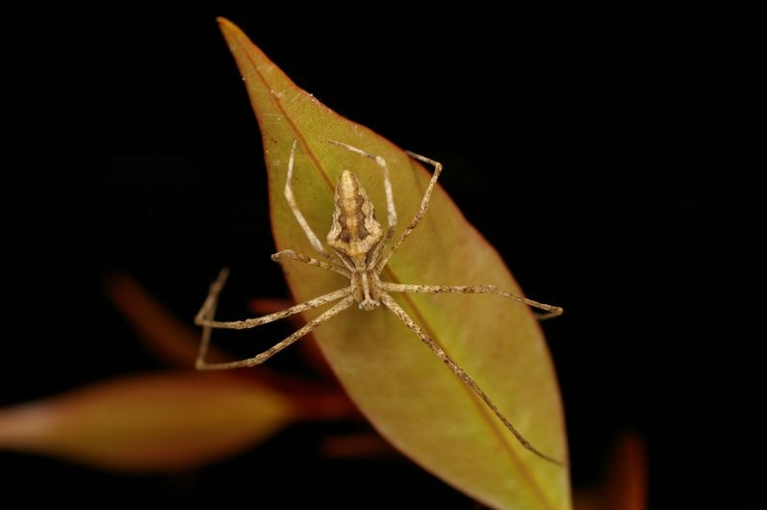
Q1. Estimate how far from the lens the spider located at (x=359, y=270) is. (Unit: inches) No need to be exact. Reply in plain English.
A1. The spider located at (x=359, y=270) has a depth from the camera of 4 in.

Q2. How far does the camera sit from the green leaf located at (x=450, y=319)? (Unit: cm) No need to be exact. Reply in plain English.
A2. The green leaf located at (x=450, y=319) lies at roughly 8 cm from the camera.

